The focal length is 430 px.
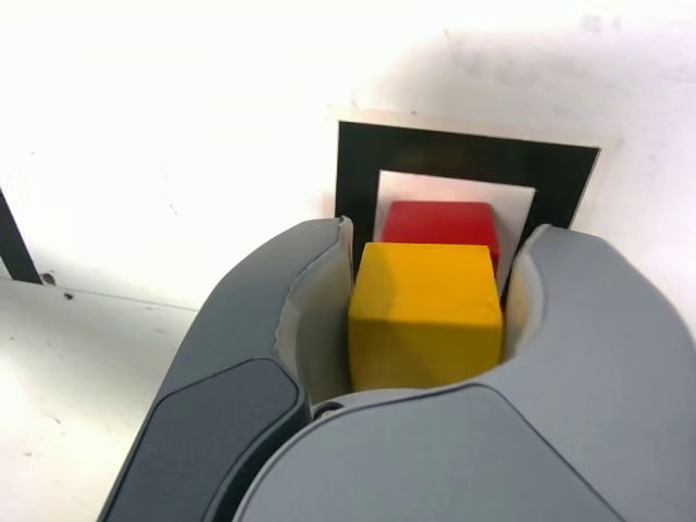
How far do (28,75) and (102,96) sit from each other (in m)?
0.03

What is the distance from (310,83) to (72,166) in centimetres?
12.2

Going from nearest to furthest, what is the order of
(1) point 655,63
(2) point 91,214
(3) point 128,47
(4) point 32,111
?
(1) point 655,63 < (3) point 128,47 < (4) point 32,111 < (2) point 91,214

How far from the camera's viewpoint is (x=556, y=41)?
5.44 inches

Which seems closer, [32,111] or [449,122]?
[449,122]

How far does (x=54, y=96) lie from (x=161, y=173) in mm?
52

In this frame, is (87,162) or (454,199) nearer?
(454,199)

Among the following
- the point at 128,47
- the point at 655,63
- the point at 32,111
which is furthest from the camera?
the point at 32,111

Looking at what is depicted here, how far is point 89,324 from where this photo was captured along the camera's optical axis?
25.5cm

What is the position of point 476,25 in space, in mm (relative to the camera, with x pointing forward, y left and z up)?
(139, -44, 78)

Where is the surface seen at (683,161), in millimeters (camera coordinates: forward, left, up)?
(151, -122, 36)

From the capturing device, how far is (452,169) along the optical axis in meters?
0.17

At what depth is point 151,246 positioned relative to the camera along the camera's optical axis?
0.21 metres

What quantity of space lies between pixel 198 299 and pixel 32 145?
10.5 cm

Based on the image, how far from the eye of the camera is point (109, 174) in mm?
195

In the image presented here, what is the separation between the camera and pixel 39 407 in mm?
317

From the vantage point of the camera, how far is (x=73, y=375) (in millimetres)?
288

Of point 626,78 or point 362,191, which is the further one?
point 362,191

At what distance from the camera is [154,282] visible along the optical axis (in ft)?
0.74

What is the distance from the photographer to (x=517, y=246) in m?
0.18

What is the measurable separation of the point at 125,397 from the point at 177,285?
12.2 centimetres

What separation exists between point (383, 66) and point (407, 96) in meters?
0.01

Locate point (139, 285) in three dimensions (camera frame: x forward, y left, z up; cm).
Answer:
(23.0, 11.1, -1.3)
